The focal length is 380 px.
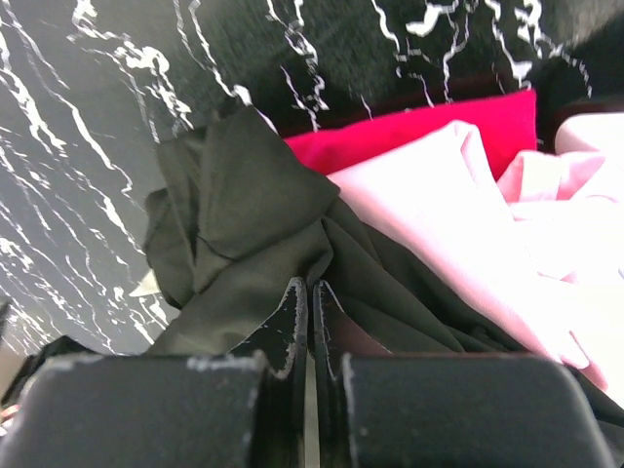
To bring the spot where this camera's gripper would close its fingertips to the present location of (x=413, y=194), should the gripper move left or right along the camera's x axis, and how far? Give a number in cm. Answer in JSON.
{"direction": "right", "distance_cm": 4.2}

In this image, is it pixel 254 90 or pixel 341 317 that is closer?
pixel 341 317

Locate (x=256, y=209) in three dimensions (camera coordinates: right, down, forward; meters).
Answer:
(-0.025, -0.012, 0.161)

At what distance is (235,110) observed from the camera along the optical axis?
0.239 m

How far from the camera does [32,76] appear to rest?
28.2 centimetres

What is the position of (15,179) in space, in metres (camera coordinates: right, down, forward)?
(-0.282, -0.055, 0.354)

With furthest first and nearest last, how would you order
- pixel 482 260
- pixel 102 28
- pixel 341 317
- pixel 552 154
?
pixel 102 28 > pixel 552 154 > pixel 482 260 > pixel 341 317

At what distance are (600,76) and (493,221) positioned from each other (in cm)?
9.0

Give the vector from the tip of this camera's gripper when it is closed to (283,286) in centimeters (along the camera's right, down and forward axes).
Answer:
(-1.2, 0.0, 0.7)

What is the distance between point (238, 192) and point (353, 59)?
0.099m

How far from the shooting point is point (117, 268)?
0.369m

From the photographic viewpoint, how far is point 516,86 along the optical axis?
0.181 meters

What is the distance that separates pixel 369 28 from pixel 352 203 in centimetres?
9.1

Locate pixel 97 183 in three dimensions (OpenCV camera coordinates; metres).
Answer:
(-0.183, -0.046, 0.317)

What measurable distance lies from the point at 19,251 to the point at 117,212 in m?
0.183

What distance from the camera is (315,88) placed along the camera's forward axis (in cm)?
21.5

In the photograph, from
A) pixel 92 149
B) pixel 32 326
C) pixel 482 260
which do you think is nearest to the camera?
pixel 482 260

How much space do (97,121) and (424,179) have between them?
0.827 feet

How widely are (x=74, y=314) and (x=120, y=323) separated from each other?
0.073 m

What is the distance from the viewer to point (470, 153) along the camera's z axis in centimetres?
14.7

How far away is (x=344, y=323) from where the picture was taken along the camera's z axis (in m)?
0.098

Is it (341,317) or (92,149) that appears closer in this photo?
(341,317)

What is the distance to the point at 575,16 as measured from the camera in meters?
0.161

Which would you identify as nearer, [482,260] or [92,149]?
[482,260]

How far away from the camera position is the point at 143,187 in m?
0.301

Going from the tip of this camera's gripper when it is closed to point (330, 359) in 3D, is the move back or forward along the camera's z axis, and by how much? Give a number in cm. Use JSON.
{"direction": "back", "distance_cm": 7.5}

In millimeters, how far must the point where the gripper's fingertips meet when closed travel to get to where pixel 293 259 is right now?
15
